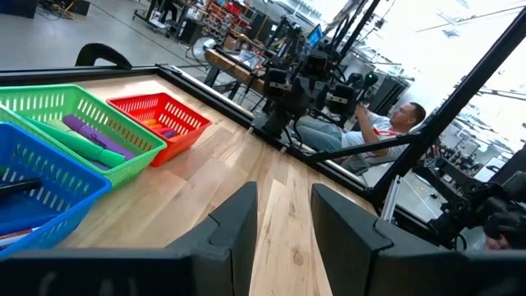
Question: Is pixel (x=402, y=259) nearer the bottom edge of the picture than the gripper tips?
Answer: Yes.

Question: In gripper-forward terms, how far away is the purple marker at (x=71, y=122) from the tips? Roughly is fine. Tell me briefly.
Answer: 23 cm forward.

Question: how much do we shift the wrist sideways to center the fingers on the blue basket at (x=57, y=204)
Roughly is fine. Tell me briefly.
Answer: 20 cm to the left or so.

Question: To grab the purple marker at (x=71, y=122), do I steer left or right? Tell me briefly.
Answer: Left, no doubt.

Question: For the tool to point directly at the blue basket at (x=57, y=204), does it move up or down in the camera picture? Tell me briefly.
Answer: Down.

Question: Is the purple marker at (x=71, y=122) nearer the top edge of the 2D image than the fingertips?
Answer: Yes.

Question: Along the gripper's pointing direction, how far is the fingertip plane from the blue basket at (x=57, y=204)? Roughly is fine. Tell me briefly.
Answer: Approx. 12 cm.

